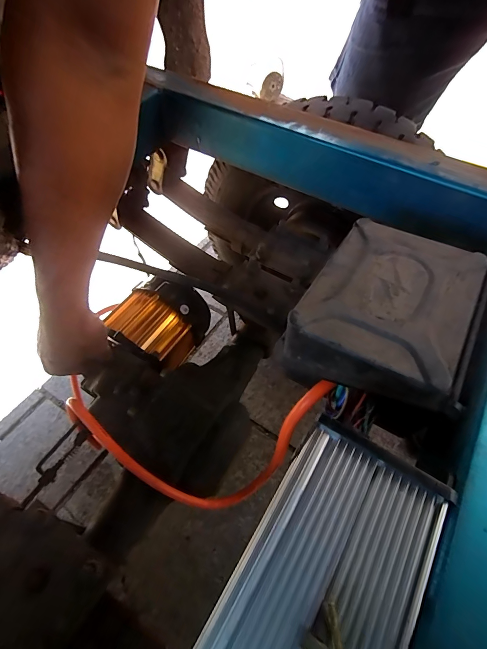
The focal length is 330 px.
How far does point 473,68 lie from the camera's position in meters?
0.490

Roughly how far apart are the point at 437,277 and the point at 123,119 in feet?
0.925

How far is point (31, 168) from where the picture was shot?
261 millimetres

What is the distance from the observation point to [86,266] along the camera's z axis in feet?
1.124

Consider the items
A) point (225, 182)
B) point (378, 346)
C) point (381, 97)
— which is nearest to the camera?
point (378, 346)

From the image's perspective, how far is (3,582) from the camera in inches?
11.88

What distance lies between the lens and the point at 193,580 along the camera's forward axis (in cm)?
57.8

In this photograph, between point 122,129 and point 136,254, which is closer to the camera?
point 122,129

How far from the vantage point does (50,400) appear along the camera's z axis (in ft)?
2.505

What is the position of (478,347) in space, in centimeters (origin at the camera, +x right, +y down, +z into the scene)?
(16.3, 1.6, 23.1)

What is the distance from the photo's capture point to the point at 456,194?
0.335 metres

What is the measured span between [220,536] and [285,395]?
304 millimetres

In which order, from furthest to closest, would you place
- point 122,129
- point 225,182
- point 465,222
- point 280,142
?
point 225,182 → point 280,142 → point 465,222 → point 122,129

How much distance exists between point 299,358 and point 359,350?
53mm

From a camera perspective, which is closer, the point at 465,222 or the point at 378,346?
the point at 378,346

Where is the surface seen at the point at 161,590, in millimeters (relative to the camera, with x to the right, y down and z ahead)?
(-140, 455, 572)

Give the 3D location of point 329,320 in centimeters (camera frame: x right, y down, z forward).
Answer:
(6.3, -0.3, 24.4)

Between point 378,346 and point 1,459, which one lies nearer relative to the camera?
point 378,346

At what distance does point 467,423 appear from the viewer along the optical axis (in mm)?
196

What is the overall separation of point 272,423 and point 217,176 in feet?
1.690

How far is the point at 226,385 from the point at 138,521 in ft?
0.629

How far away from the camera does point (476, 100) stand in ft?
1.715

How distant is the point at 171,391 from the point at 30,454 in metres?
0.480
